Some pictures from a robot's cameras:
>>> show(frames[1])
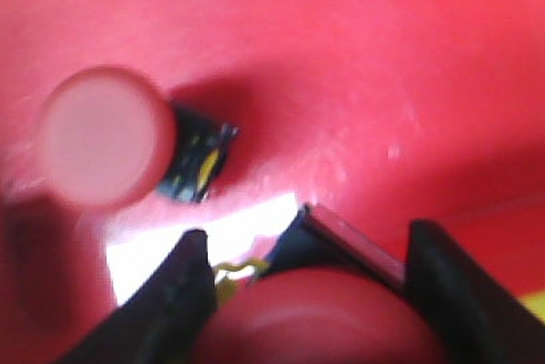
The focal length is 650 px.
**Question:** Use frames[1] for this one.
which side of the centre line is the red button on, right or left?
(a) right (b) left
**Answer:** b

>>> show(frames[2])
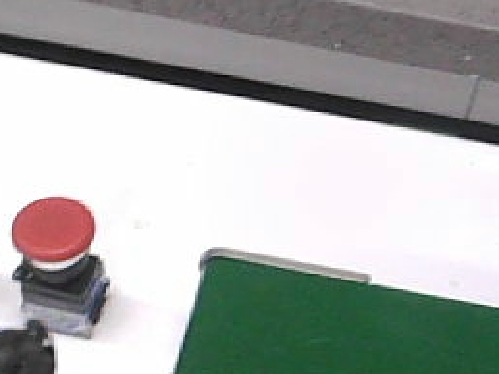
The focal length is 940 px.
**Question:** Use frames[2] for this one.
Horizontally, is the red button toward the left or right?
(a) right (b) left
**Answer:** b

